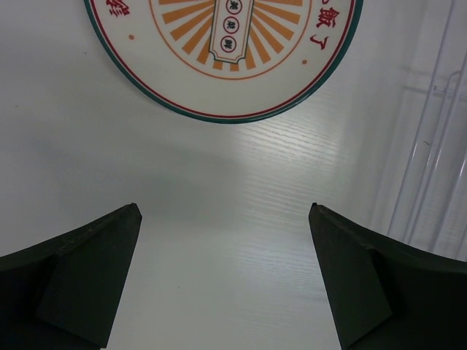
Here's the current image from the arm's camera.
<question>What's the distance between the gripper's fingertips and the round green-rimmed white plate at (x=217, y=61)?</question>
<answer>roughly 13.2 centimetres</answer>
